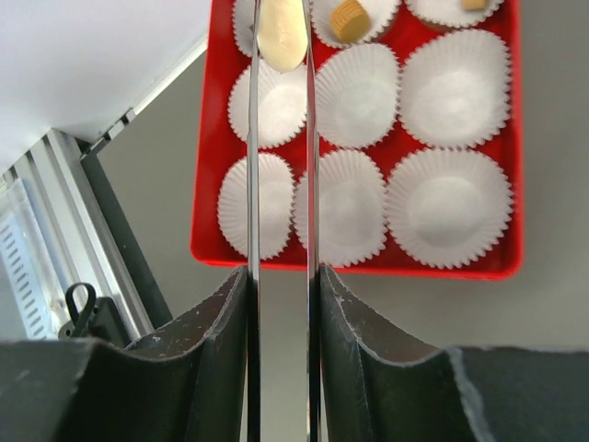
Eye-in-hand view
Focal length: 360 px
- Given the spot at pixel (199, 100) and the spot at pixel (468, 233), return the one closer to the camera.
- the spot at pixel (468, 233)
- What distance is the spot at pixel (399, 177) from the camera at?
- about 0.241 m
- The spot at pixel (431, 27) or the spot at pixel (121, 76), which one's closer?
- the spot at pixel (431, 27)
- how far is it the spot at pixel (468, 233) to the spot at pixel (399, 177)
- about 0.058 m
